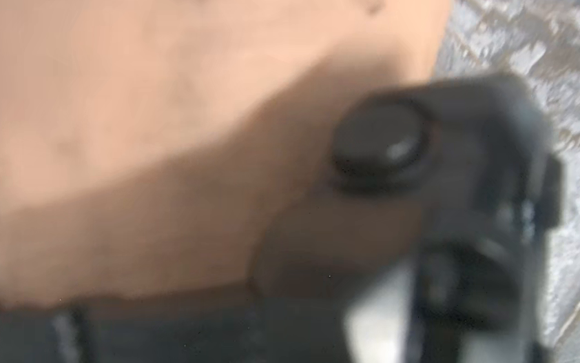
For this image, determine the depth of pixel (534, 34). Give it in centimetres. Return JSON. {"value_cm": 17.9}
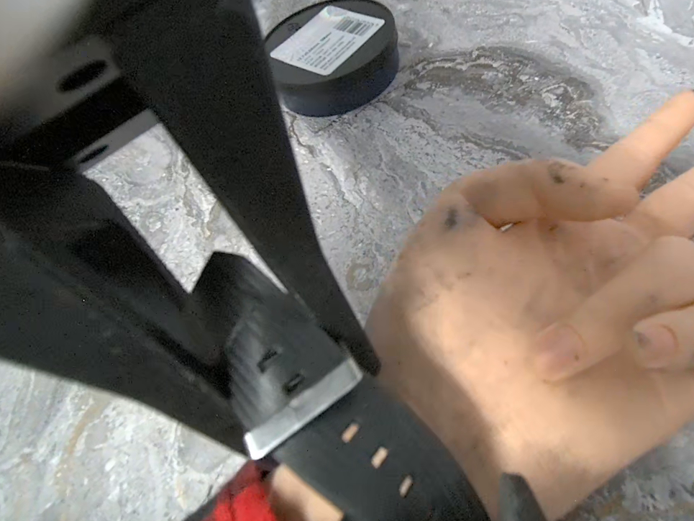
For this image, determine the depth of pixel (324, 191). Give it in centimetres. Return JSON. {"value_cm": 24.0}
